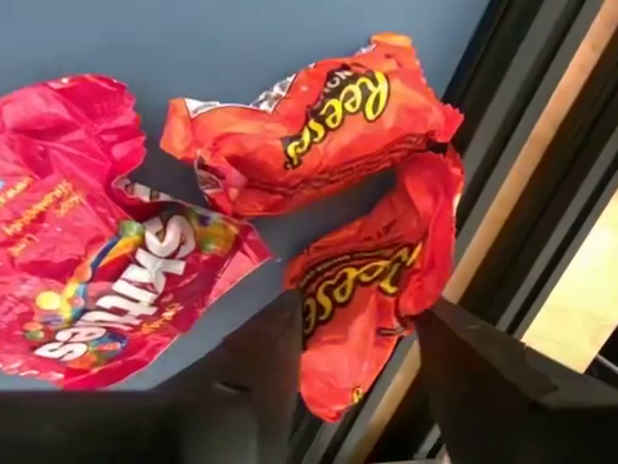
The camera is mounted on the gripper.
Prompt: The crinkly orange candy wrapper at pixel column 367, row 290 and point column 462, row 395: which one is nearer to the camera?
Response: The closer one is point column 462, row 395.

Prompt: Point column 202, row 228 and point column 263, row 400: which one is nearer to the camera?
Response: The closer one is point column 263, row 400.

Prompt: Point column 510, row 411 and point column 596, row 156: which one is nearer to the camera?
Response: The closer one is point column 510, row 411.

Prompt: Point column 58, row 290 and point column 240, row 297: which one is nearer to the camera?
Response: The closer one is point column 58, row 290.

